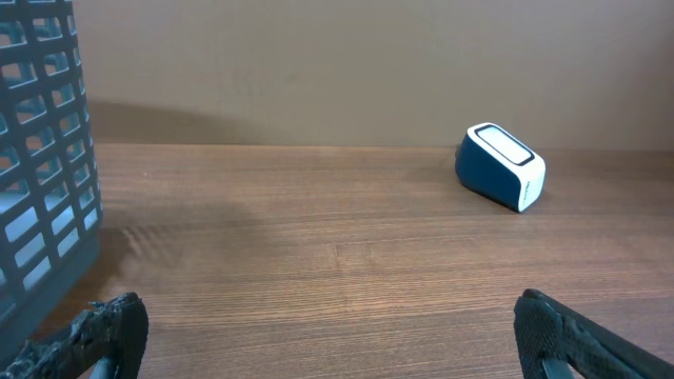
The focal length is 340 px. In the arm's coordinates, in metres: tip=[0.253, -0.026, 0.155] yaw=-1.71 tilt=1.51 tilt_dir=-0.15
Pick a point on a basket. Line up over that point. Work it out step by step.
Basket: at (50, 190)
Going straight down, the gripper lands: below the image
Error right in the image ≈ -0.208 m
Error up in the image ≈ 0.153 m
Image right, in the arm's axes = (cos(yaw), sin(yaw)) = (cos(-1.71), sin(-1.71)) = (-0.139, -0.990)
Image up, in the arm's axes = (-sin(yaw), cos(yaw)) = (0.990, -0.139)
Move = error right · image right + error up · image up = -0.208 · (-0.139, -0.990) + 0.153 · (0.990, -0.139) = (0.180, 0.185) m
Target = tip + move = (0.253, -0.026) + (0.180, 0.185) = (0.433, 0.159) m
Distance to move = √(0.180² + 0.185²) = 0.258 m
Lined up to begin with (within 0.02 m)? 0.258 ≥ 0.02, so no
